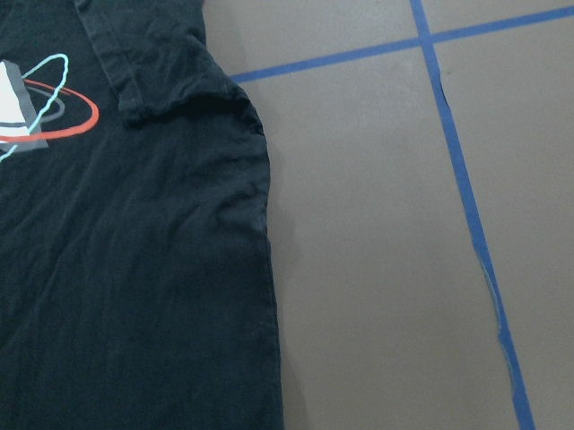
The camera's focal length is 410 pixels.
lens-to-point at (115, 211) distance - 35.6 cm
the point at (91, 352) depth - 32.5 cm
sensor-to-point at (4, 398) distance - 32.5 cm
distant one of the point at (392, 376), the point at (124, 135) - The point at (124, 135)
